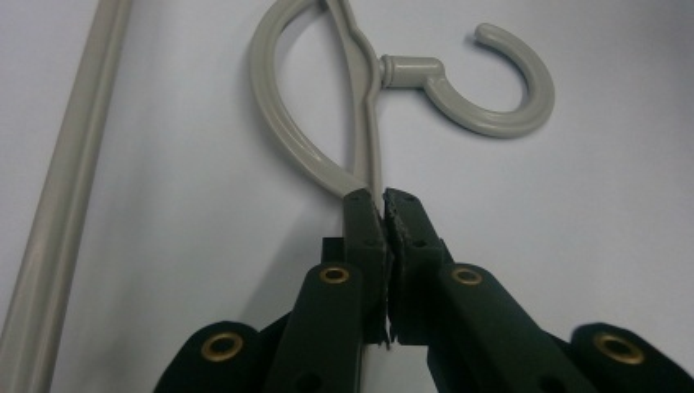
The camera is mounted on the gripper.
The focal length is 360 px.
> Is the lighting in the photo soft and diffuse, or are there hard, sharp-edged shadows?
The lighting is soft and diffuse, with only faint, blurry shadows.
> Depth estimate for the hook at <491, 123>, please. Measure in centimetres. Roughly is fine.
Approximately 15 centimeters.
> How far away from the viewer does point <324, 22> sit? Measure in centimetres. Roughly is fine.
Approximately 17 centimeters.
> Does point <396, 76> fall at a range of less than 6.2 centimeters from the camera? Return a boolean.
False
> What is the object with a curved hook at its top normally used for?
Hanging up clothes
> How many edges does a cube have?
Twelve edges
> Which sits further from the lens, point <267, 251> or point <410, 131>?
Point <410, 131>.
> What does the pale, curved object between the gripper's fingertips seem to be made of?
It seems to be made of smooth, rigid plastic.
